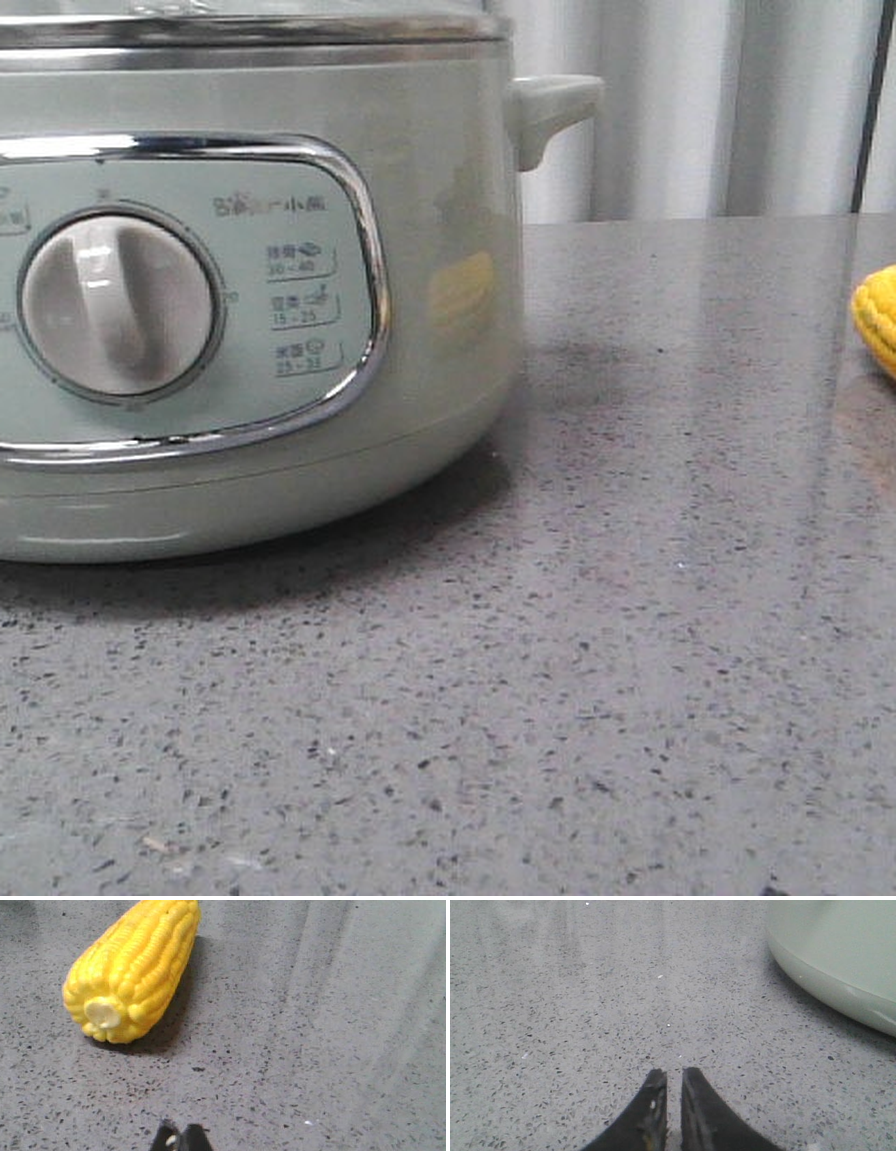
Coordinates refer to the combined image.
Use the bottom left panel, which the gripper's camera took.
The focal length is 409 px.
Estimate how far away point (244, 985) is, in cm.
28.0
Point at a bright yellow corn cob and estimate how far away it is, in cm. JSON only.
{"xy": [134, 962], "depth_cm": 19.9}
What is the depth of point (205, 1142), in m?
0.10
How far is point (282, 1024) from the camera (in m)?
0.24
